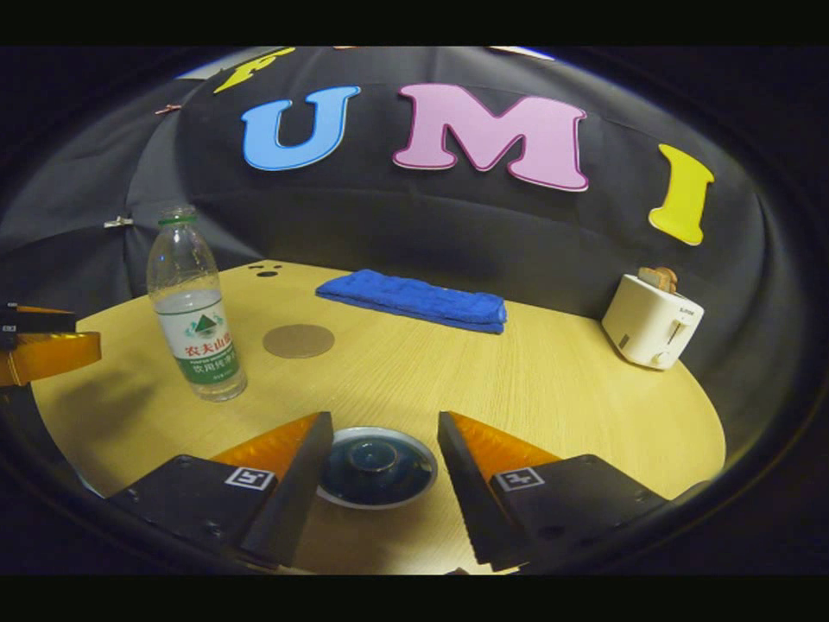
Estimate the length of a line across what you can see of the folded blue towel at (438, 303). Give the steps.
True size ≈ 36.3 cm
Opposite edges: (325, 282), (506, 317)
Size in the image = sqrt((506 - 325)^2 + (317 - 282)^2) = 184 px
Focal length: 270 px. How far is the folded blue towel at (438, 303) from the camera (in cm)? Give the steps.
Distance = focal length * true size / size in the image = 270 * 36.3 / 184 = 53.3 cm
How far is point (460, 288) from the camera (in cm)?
61.6
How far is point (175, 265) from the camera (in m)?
0.160
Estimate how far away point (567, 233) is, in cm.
46.4
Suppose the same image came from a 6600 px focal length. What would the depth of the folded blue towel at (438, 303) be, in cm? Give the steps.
Distance = focal length * true size / size in the image = 6600 * 36.3 / 184 = 1302.1 cm
